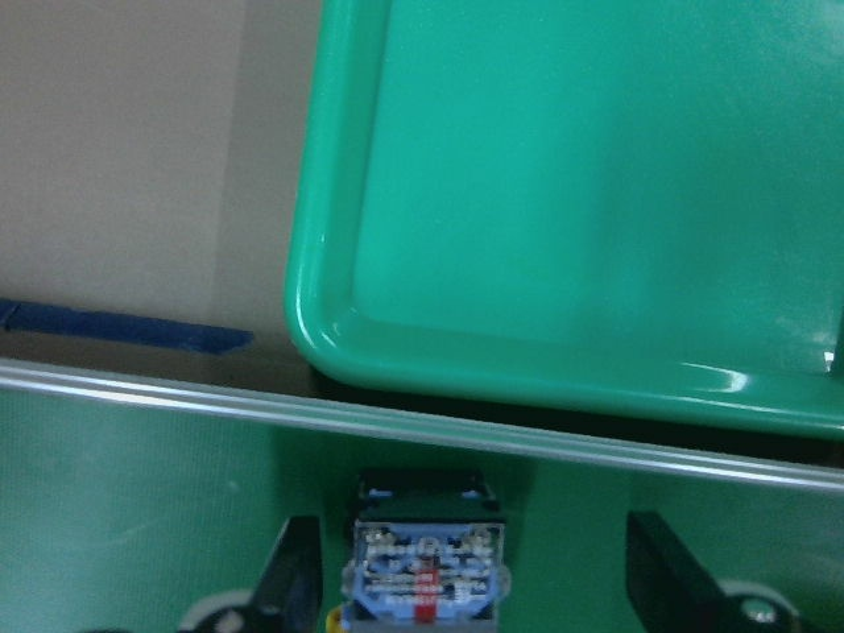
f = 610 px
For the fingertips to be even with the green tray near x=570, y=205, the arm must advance 8.2 cm.
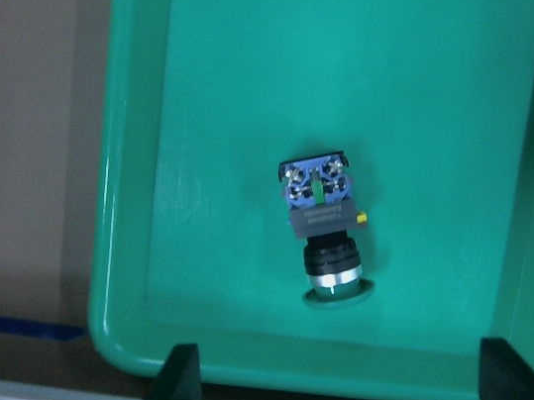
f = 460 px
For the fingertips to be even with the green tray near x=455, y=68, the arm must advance 9.8 cm.
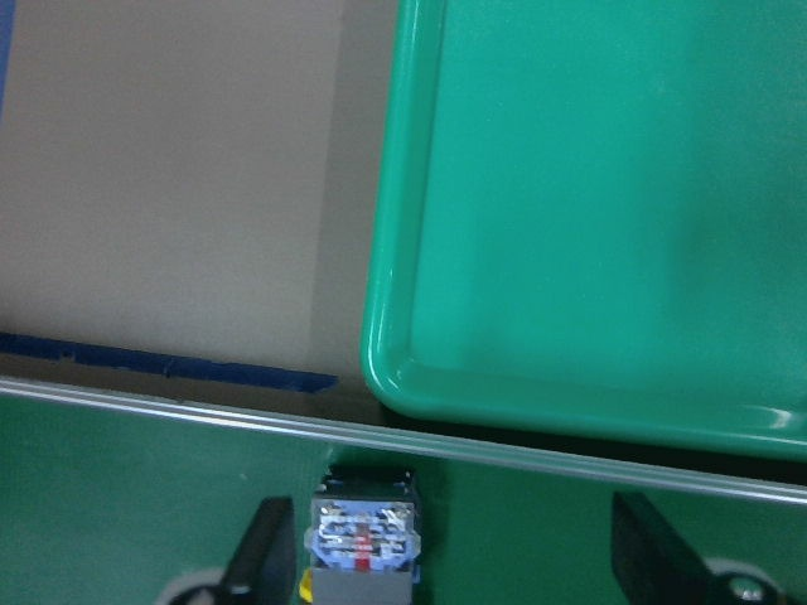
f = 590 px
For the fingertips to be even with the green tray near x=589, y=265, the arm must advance 12.8 cm.
